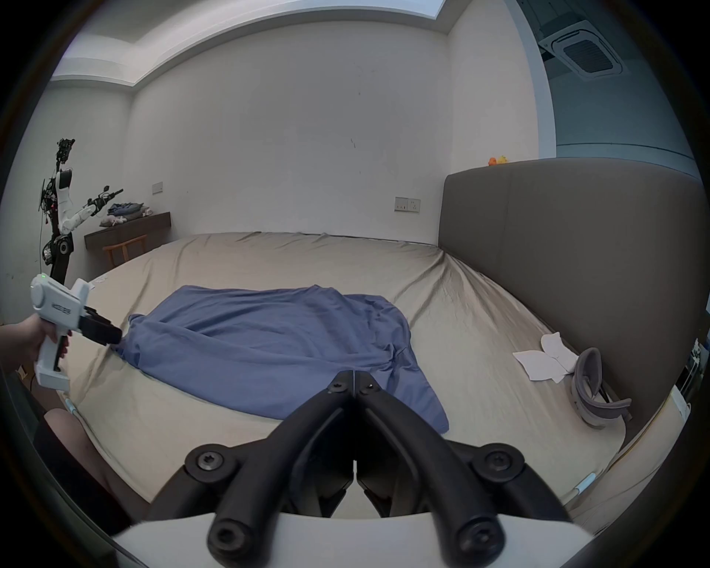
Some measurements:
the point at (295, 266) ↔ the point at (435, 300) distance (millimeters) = 530
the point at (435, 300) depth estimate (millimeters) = 589
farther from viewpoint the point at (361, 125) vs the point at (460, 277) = point at (361, 125)
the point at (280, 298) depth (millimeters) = 548
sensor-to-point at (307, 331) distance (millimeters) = 420
